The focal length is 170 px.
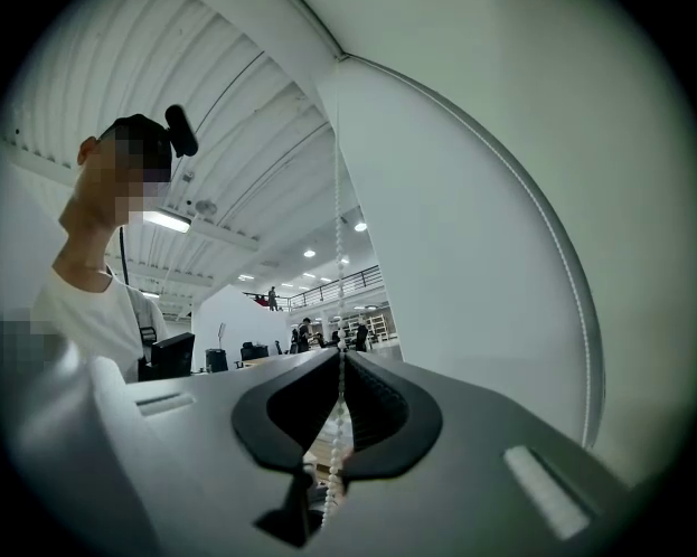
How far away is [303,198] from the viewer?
178.1cm

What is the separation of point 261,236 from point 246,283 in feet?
10.676

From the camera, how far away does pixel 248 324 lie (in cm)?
453.9

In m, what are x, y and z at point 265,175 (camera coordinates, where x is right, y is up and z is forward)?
(-0.794, 0.990, 1.354)

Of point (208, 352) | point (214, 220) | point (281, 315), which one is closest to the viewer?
point (214, 220)

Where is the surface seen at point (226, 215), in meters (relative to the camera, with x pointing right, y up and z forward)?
(-1.453, 0.743, 1.662)

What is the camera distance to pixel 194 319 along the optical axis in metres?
3.475

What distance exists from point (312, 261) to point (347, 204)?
271.5 cm

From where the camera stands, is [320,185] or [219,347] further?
[219,347]

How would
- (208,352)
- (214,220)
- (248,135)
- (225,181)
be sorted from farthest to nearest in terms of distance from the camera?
(208,352)
(214,220)
(225,181)
(248,135)

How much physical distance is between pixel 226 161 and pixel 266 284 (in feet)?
13.686

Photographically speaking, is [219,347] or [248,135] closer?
[248,135]

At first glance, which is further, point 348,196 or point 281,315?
point 281,315

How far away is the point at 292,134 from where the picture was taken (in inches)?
41.72

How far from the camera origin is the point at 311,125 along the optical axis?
1.026 meters

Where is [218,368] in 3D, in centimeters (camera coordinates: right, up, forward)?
(-307.7, -219.0, 316.6)

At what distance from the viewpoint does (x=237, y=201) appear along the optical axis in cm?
154.2

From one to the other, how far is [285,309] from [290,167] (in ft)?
15.862

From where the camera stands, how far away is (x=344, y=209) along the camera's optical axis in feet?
5.707

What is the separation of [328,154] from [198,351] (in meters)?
5.221

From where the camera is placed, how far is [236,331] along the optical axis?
13.763 ft

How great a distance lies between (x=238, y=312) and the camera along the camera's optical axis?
438.8cm

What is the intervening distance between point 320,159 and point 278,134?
17.71 inches
